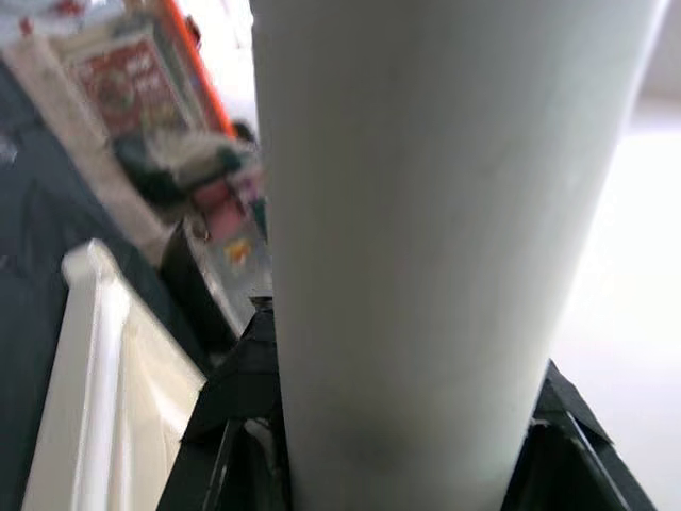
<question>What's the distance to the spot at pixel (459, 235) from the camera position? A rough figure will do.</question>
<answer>48 millimetres</answer>
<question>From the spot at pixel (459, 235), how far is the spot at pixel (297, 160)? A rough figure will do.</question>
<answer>20 millimetres</answer>
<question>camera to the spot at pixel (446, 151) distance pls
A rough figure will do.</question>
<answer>45 millimetres</answer>
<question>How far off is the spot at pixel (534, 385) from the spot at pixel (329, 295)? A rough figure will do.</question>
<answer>30 millimetres</answer>
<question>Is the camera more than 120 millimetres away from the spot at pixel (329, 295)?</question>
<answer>no</answer>
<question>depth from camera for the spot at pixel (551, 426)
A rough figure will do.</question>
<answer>60 millimetres</answer>
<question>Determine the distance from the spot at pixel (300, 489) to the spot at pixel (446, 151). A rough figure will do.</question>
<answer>51 millimetres</answer>
